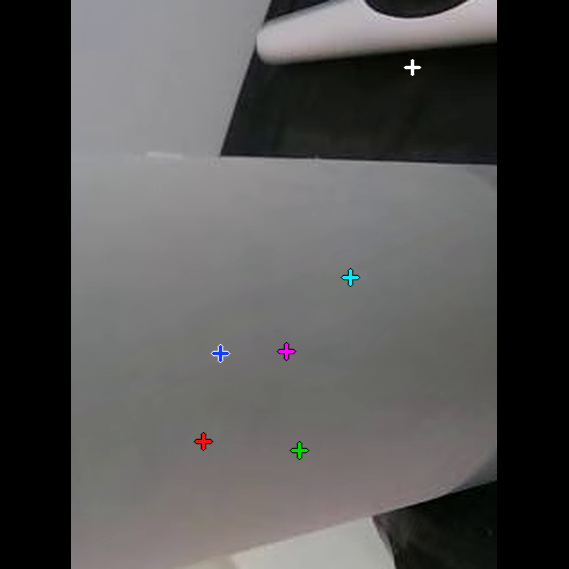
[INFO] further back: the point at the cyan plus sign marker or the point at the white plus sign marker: the point at the white plus sign marker
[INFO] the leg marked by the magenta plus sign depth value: 0.06 metres
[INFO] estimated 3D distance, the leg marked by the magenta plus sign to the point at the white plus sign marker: 0.28 metres
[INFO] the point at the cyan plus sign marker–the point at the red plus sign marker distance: 0.02 metres
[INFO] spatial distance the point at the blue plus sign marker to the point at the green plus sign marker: 0.01 metres
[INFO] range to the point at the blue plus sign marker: 0.06 metres
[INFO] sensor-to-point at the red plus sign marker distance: 0.06 metres
